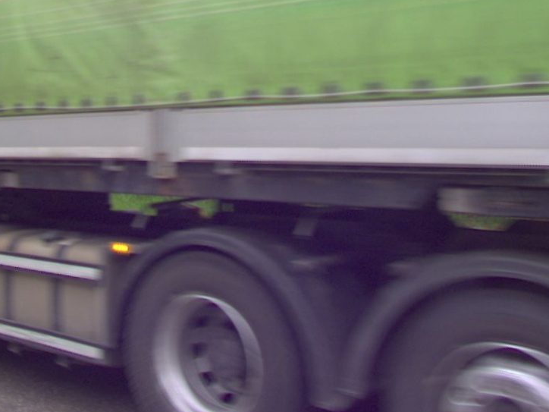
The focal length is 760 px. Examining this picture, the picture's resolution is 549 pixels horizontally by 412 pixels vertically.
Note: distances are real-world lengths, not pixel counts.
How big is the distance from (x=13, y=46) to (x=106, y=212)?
46.1 inches

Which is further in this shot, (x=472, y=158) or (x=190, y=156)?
(x=190, y=156)

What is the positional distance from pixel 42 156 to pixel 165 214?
1576mm

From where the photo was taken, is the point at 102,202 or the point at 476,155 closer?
the point at 476,155

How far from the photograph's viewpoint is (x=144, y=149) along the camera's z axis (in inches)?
143

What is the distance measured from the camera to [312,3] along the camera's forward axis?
3.11 metres

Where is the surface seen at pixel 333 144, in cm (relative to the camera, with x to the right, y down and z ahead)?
(23, -24, 311)

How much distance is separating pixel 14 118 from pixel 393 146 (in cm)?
231

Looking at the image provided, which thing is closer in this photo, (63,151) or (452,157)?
(452,157)

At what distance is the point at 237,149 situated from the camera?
3.30 metres

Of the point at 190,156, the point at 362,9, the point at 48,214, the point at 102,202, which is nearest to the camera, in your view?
the point at 362,9

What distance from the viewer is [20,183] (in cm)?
425

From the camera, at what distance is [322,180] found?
313 cm

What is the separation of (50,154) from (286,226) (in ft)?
6.05

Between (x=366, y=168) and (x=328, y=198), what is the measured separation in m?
0.21

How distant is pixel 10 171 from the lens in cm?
438

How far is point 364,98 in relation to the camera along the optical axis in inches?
119

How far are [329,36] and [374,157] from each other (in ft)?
1.73

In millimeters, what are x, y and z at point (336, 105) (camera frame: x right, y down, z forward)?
(247, -393, 3089)

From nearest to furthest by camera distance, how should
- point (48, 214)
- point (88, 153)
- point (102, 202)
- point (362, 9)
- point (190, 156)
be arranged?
point (362, 9)
point (190, 156)
point (88, 153)
point (102, 202)
point (48, 214)

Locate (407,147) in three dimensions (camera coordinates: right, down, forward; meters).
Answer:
(0.48, -0.21, 2.85)

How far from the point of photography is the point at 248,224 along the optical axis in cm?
552

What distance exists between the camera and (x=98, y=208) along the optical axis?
471 cm
